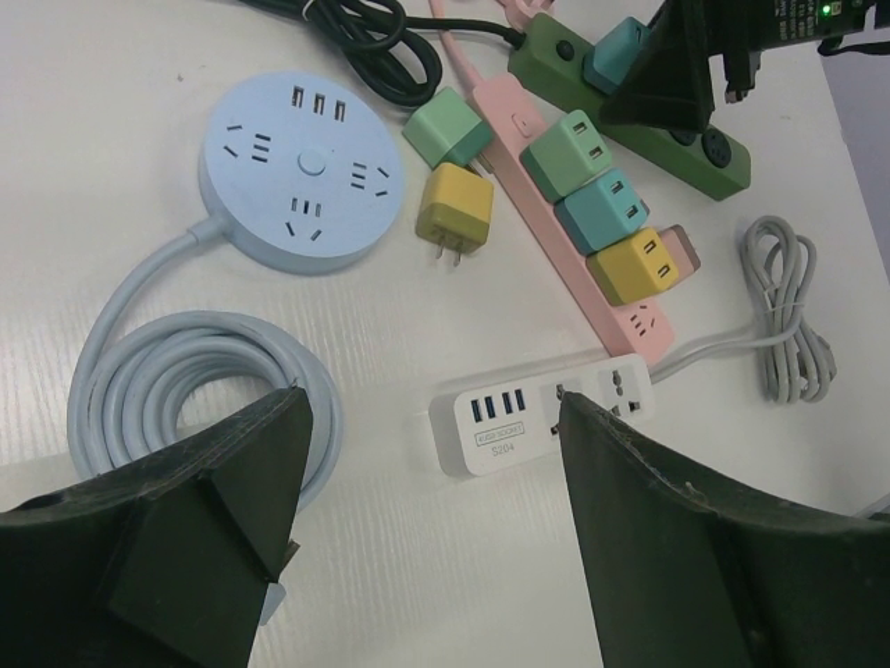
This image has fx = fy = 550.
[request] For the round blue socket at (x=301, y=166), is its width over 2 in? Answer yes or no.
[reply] yes
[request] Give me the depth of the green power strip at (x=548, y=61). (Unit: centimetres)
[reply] The depth is 39.2 cm.
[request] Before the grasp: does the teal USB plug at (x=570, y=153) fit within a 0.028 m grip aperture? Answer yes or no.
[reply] no
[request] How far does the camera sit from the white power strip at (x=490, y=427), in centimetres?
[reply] Estimated at 31.2 cm.
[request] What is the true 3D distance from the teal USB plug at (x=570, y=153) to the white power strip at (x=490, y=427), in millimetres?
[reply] Around 172 mm, point to point.
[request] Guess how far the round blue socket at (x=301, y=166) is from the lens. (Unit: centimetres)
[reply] I'd estimate 28.7 cm.
